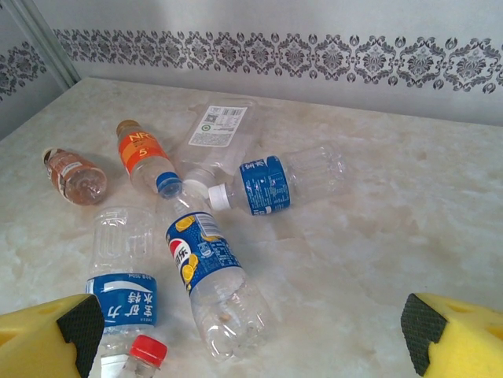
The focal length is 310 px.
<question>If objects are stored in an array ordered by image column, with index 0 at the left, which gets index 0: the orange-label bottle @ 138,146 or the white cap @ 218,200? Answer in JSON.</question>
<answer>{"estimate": "the orange-label bottle"}</answer>
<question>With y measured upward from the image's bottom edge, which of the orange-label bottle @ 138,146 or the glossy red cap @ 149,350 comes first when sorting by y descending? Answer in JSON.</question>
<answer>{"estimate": "the orange-label bottle"}</answer>
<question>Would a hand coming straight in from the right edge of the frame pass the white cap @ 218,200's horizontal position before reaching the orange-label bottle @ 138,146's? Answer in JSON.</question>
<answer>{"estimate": "yes"}</answer>
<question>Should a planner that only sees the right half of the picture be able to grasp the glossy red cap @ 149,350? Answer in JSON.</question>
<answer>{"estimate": "no"}</answer>
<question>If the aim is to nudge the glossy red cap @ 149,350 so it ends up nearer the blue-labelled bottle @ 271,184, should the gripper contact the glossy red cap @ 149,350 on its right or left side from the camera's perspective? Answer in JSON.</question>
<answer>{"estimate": "left"}</answer>
